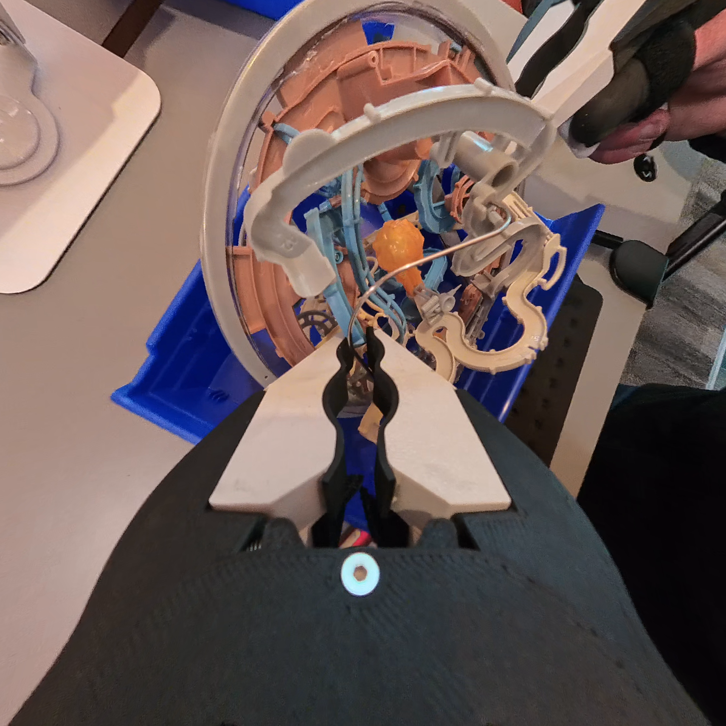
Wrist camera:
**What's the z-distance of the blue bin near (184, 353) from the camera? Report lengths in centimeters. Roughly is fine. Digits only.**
20

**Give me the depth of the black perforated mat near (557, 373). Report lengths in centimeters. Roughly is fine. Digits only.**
30

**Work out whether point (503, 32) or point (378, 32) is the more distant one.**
point (503, 32)

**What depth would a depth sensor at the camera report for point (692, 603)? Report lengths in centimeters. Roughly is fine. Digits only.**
25

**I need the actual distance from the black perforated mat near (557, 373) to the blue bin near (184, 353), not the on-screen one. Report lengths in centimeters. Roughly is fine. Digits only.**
32

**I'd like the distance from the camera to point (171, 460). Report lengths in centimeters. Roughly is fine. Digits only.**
26

